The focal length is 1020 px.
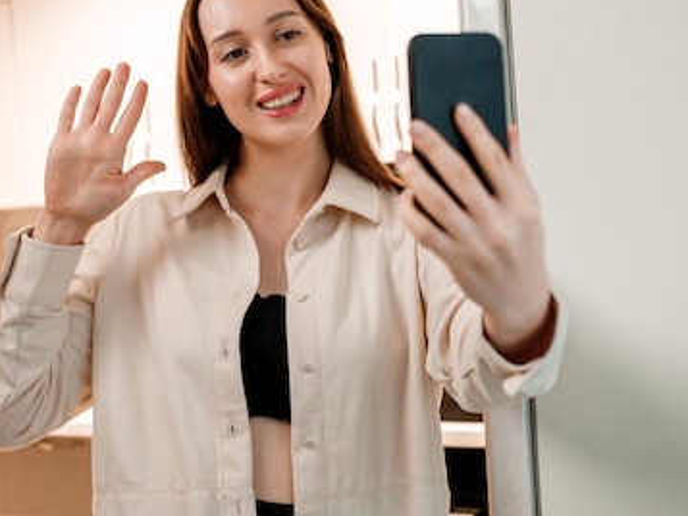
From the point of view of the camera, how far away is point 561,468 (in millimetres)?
694

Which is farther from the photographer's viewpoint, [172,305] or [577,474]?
[172,305]

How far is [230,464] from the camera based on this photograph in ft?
3.41

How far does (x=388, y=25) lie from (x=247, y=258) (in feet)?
4.35

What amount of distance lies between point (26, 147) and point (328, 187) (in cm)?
182

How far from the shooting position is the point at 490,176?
0.57 meters

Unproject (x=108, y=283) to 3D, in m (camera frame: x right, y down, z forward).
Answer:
(-0.26, 0.03, 1.12)

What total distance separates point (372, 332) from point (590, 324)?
1.26ft

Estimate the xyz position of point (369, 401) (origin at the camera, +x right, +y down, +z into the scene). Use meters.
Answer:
(0.03, 0.14, 1.04)

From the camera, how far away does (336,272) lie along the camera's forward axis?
42.1 inches

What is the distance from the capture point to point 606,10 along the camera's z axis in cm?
65

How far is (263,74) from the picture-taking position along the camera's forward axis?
1063mm

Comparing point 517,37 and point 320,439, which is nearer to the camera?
point 517,37

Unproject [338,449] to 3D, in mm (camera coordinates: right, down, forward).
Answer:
(-6, 192, 1032)

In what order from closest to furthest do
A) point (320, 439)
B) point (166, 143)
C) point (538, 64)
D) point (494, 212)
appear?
point (494, 212)
point (538, 64)
point (320, 439)
point (166, 143)

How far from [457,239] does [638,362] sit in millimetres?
178

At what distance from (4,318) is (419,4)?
148 centimetres

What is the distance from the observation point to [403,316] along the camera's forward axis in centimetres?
105

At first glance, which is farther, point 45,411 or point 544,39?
point 45,411

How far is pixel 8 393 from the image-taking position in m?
1.04

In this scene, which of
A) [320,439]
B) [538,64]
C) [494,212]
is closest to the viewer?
[494,212]

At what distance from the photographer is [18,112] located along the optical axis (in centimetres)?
270

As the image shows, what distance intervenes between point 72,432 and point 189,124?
1494mm
